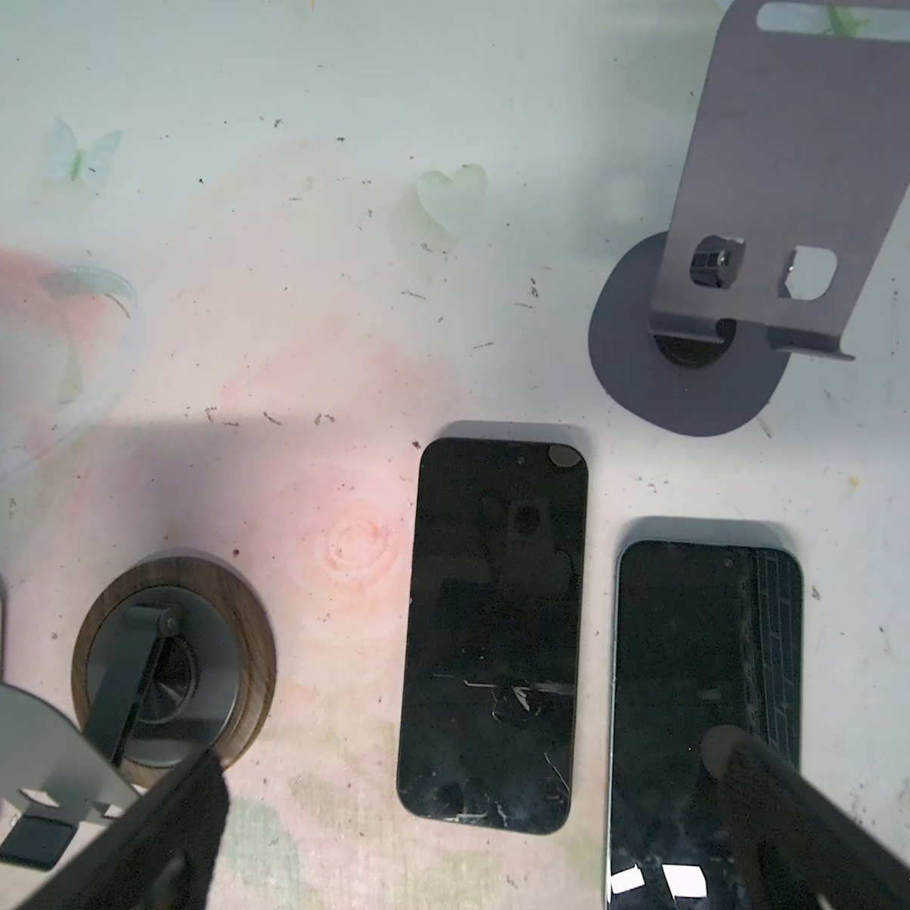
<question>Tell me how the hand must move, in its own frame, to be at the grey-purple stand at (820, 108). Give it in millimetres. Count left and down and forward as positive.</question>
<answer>(-94, -108, 99)</answer>
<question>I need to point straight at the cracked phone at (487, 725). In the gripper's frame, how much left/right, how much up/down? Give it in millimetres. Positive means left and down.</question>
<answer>(-10, 95)</answer>
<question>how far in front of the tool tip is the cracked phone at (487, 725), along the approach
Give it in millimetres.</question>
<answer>84</answer>
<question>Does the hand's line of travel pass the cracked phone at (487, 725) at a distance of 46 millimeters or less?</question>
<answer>No.</answer>
